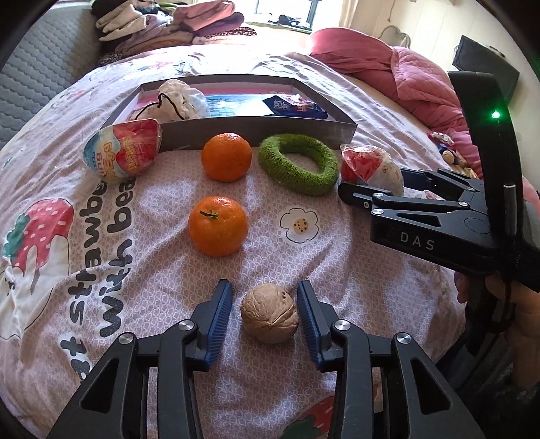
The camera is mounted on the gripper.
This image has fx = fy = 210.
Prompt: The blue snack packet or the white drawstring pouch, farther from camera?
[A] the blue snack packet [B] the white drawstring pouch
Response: A

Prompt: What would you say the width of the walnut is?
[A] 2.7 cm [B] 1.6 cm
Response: A

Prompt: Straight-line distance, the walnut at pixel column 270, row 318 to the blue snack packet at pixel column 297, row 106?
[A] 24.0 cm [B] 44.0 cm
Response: A

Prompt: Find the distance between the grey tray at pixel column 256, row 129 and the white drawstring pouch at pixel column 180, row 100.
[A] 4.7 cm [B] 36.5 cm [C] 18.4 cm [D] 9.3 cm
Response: D

